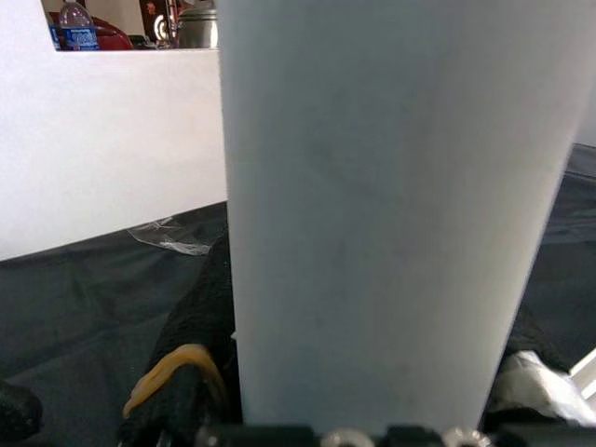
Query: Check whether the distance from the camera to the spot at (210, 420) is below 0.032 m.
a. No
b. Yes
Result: a
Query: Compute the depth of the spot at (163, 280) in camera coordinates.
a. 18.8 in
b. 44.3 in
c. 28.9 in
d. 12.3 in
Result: d
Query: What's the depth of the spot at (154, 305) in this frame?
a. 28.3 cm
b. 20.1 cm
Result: a
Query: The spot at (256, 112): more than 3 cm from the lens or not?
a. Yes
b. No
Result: a
